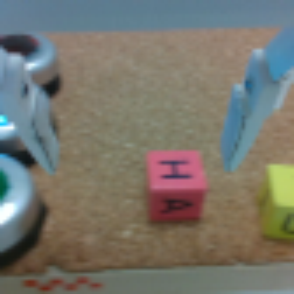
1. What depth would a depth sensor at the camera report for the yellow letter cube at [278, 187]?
About 234 millimetres.
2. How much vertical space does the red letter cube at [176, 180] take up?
About 35 millimetres.
